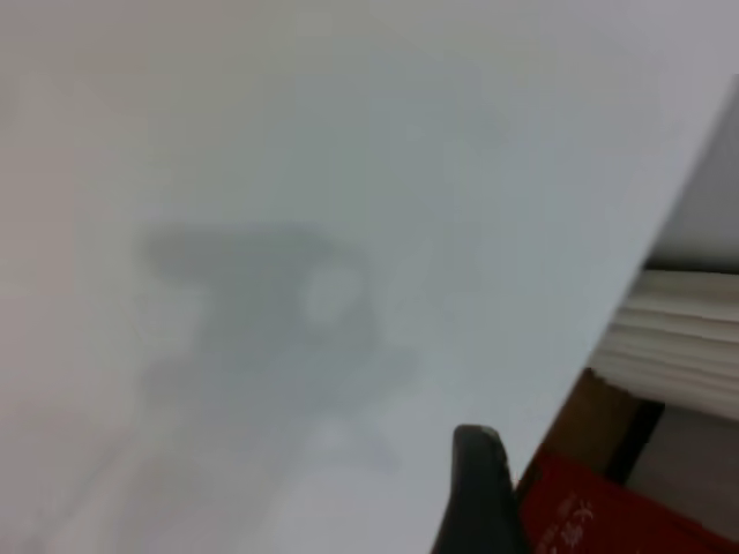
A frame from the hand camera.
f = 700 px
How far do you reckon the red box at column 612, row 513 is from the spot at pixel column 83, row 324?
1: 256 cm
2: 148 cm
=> 2
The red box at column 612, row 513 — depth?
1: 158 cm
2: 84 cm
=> 1
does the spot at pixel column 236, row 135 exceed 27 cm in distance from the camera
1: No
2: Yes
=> 2
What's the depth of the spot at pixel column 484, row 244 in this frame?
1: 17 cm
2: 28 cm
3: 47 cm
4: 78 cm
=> 3
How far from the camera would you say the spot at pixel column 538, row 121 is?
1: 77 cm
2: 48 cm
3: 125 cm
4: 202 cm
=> 2
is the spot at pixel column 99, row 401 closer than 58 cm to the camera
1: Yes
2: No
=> 1
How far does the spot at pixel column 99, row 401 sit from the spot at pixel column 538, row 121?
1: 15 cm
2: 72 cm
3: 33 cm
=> 3
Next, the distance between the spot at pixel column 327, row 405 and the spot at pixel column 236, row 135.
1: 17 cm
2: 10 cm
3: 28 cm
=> 1
